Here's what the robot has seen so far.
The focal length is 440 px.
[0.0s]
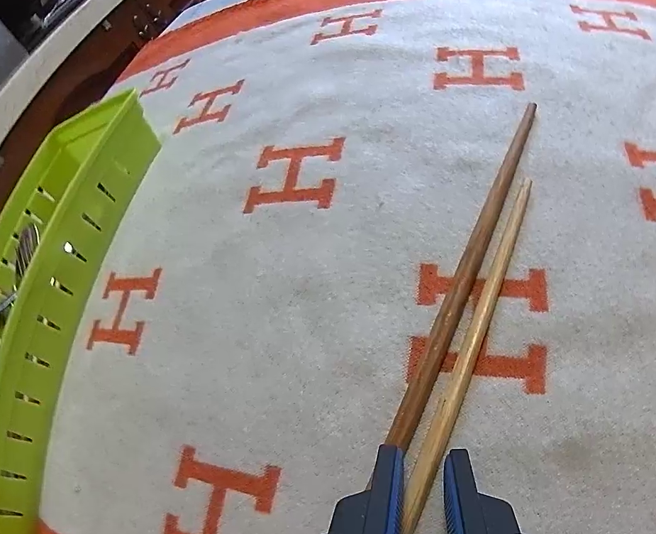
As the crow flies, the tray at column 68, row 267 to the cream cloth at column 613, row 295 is 0.260 m.
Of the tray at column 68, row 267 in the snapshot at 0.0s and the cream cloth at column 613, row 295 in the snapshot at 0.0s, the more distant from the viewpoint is the tray.
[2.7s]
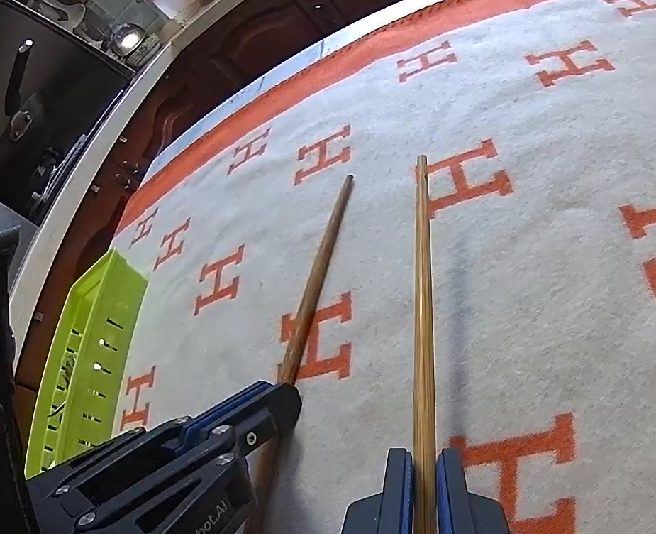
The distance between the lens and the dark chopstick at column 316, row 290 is 0.227 m.
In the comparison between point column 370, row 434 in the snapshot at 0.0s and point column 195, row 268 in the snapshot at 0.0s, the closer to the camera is point column 370, row 434 in the snapshot at 0.0s.
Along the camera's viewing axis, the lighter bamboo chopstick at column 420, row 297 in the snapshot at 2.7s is 0.157 m out.
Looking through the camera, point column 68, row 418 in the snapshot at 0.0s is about 0.193 m away.
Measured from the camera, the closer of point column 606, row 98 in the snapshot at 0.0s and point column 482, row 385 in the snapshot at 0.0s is point column 482, row 385 in the snapshot at 0.0s.
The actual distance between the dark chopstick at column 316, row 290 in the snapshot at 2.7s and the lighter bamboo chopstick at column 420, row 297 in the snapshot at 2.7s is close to 0.081 m.
